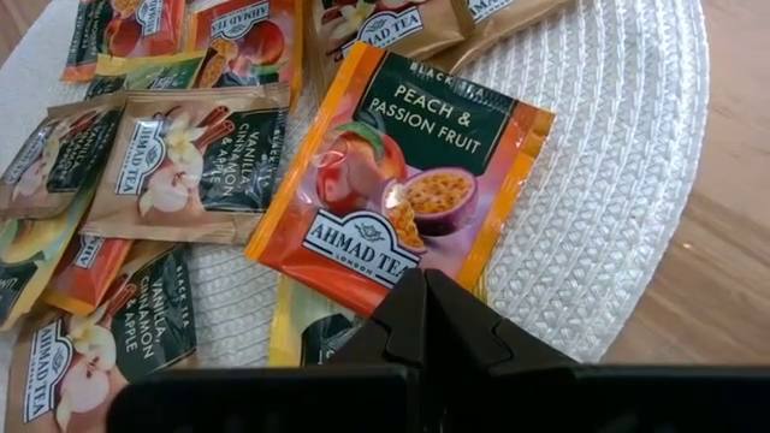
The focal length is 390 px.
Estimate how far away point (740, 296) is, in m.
0.091
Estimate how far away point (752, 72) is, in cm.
11.0
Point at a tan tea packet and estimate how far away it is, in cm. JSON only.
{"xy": [188, 179], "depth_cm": 14.5}
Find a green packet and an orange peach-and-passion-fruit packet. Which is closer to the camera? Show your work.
Green packet: at (164, 72), depth ~ 18.1 cm
Orange peach-and-passion-fruit packet: at (407, 173), depth ~ 10.8 cm
Comparison: 10.8 < 18.1
Answer: orange peach-and-passion-fruit packet
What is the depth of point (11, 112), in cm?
21.2
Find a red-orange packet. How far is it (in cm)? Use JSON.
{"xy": [124, 28], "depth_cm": 20.6}
